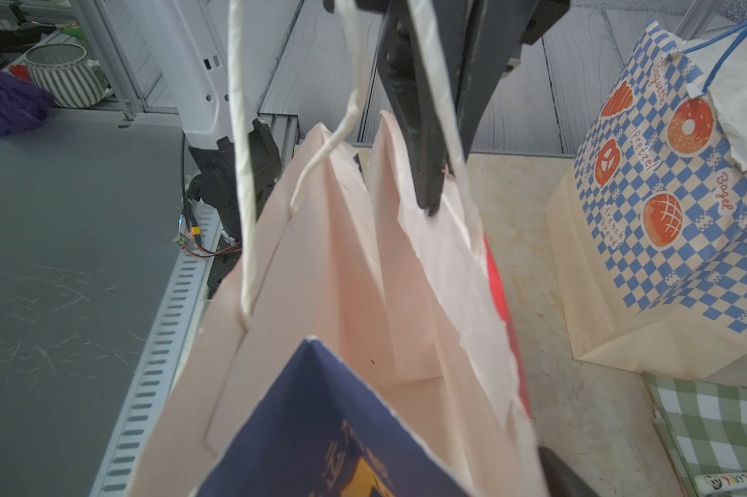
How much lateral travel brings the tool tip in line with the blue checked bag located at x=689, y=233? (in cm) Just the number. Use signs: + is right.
25.0
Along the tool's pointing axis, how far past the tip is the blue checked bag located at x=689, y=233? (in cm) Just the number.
19.9
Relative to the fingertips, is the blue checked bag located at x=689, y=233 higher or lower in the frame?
higher
